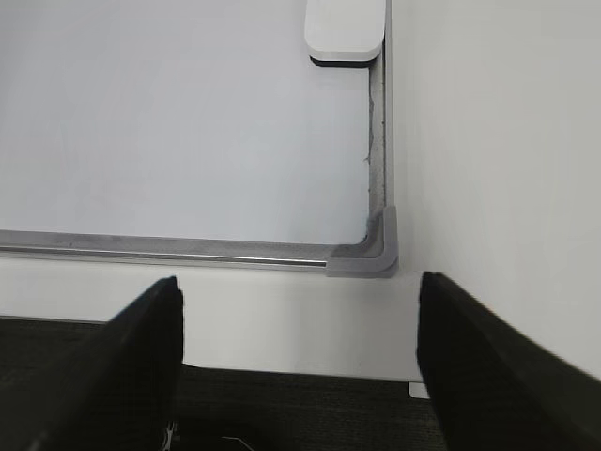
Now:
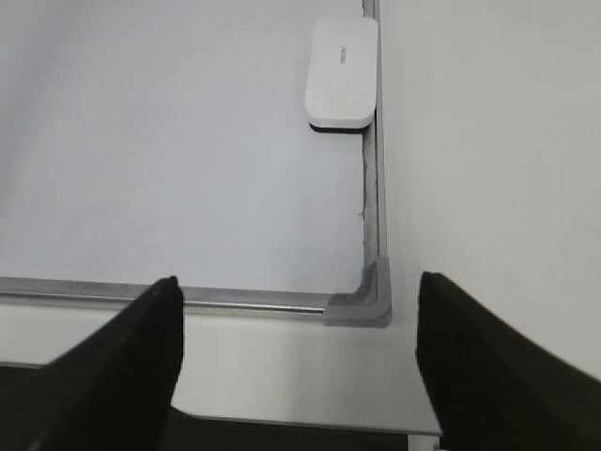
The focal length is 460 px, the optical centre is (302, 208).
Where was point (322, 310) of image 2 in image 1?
[325, 262]
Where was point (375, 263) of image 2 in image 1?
[381, 213]
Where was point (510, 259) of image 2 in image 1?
[525, 205]
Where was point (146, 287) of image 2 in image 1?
[141, 239]
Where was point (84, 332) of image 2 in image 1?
[81, 286]
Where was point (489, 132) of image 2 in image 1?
[509, 63]
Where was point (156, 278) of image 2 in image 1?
[151, 230]
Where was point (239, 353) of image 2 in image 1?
[240, 306]
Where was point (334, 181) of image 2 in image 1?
[338, 123]
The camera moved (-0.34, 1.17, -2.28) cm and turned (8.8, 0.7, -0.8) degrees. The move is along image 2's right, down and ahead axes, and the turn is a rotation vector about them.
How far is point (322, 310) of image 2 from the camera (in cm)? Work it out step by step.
Match in image 1: (325, 262)
Lens distortion: small
Without the rotation = (325, 262) rotated by (-8.8, -0.7, 0.8) degrees = (319, 336)
Parallax in y = 336 - 310 = 26 px
Pixels from centre = 336 - 208 = 128 px
Depth = (focal length * move down - pixels from centre * move ahead) / parallax = (460 * 1.17 - 128 * (-2.28)) / 26 = (538.2 - (-291.84)) / 26 = 830.04 / 26 = 31.9 cm
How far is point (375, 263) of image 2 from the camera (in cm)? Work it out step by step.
Match in image 1: (381, 213)
Lens distortion: small
Without the rotation = (381, 213) rotated by (-8.8, -0.7, 0.8) degrees = (376, 285)
Parallax in y = 285 - 263 = 22 px
Pixels from centre = 285 - 208 = 77 px
Depth = (focal length * move down - pixels from centre * move ahead) / parallax = (460 * 1.17 - 77 * (-2.28)) / 22 = (538.2 - (-175.56)) / 22 = 713.76 / 22 = 32.4 cm
